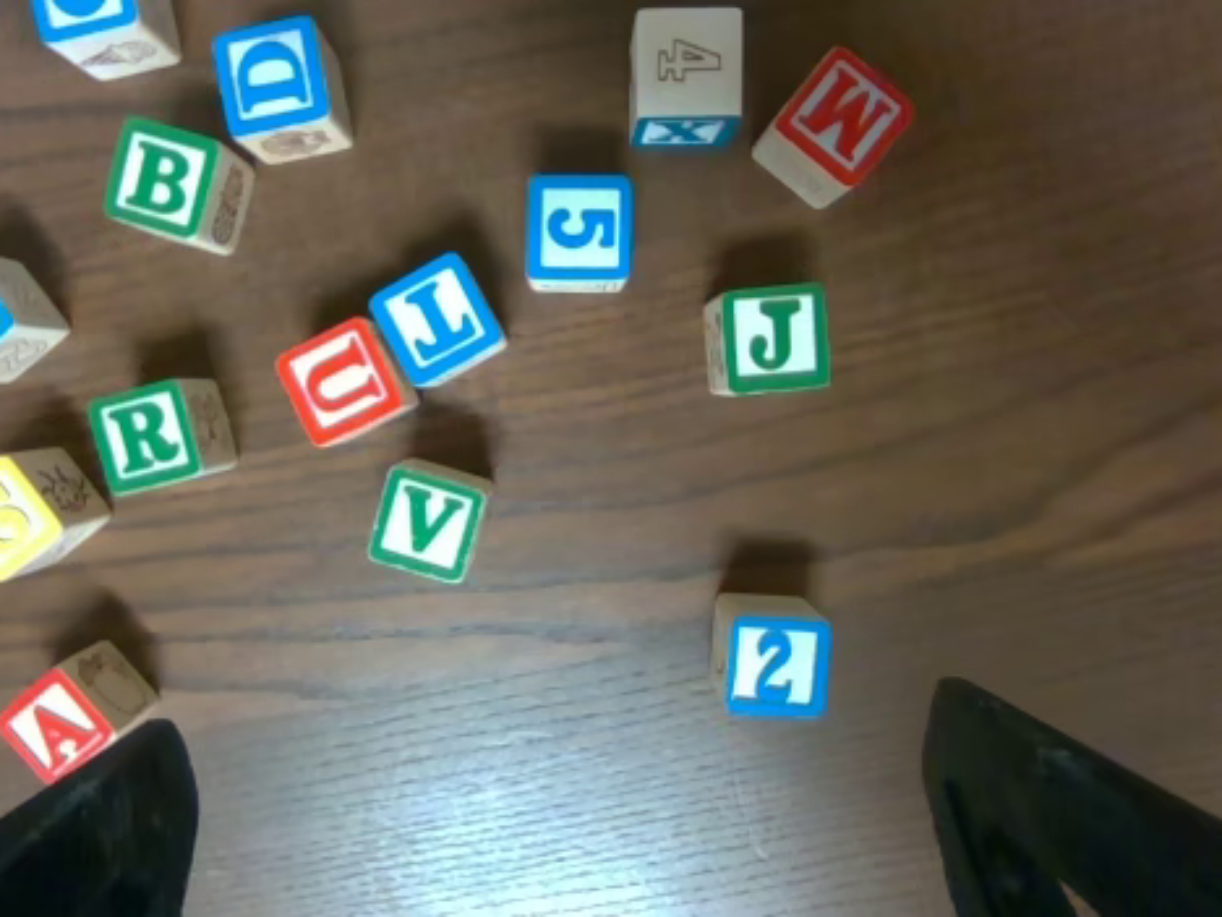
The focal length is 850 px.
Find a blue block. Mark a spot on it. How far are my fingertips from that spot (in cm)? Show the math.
Where the fingertips would meet: pixel (529, 777), depth ≈ 9.5 cm
Blue block: pixel (432, 314), depth ≈ 24.8 cm
Ahead = object depth − fingertip depth = 24.8 − 9.5 = 15.3 cm
Right of the fingertips ≈ -2.9 cm
Down from the fingertips ≈ -7.9 cm
Total distance = √(ahead² + right² + down²) = √(15.3² + (-2.9)² + (-7.9)²) = 17.5 cm
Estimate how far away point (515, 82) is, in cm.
27.1
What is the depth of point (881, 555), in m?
0.279
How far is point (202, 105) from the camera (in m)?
0.276
